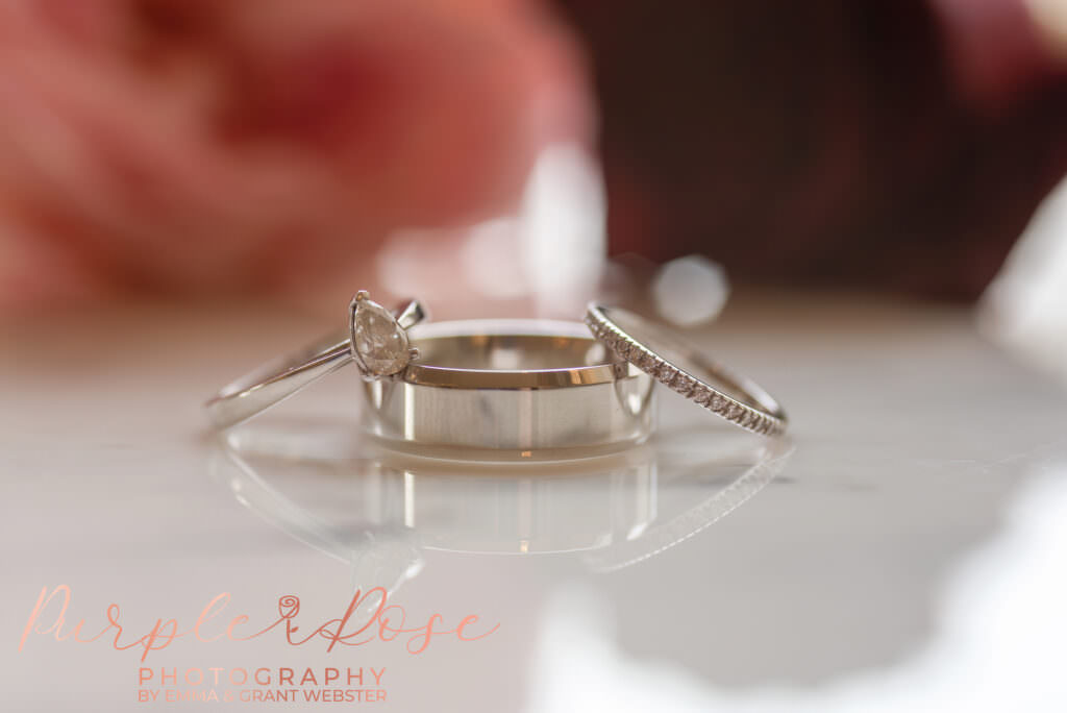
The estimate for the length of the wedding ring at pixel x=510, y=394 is 22 mm.
